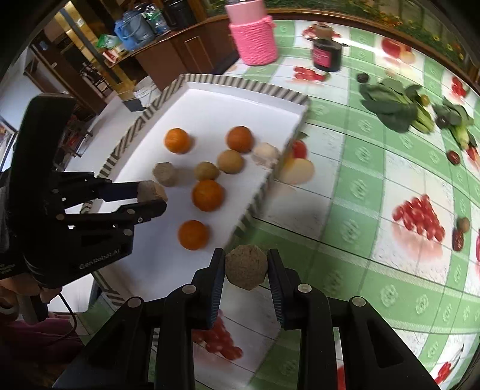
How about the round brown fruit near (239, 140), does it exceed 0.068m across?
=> No
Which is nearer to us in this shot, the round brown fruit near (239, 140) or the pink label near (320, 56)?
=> The round brown fruit
